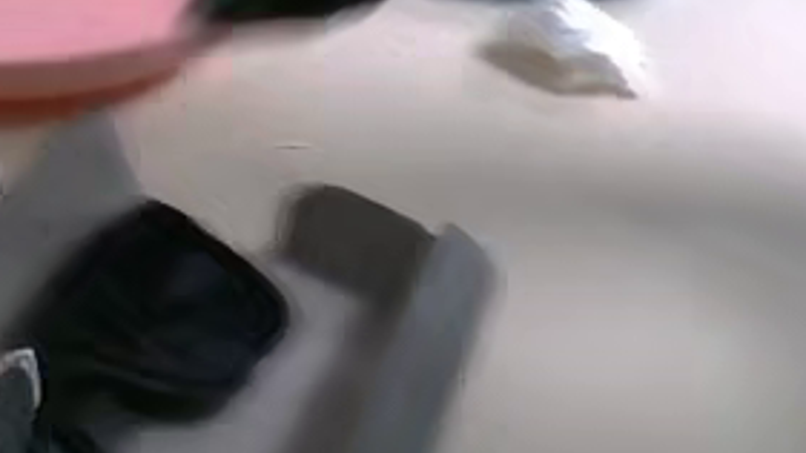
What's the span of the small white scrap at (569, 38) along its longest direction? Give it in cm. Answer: About 5.9 cm.
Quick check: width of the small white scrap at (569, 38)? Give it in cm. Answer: About 3.5 cm.
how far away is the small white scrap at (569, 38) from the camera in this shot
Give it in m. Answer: About 0.408 m.
